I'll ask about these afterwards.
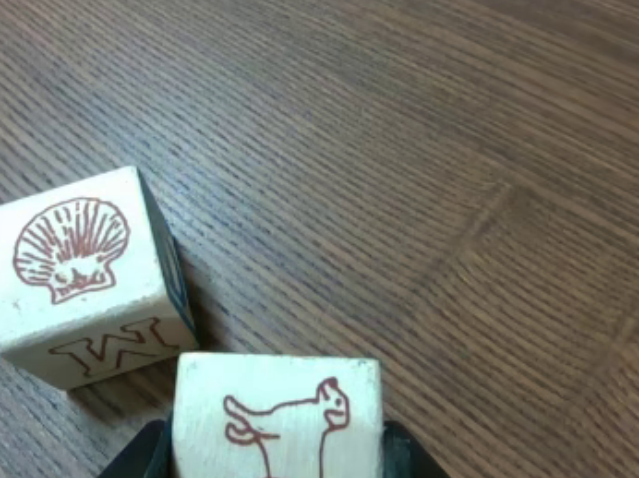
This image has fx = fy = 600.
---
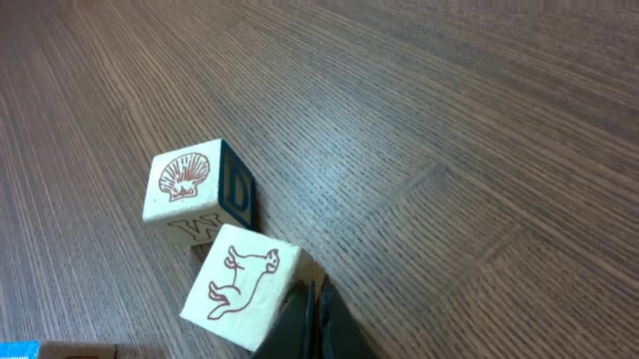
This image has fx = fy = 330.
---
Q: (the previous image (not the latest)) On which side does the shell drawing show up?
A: left
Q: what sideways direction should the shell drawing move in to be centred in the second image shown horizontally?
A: right
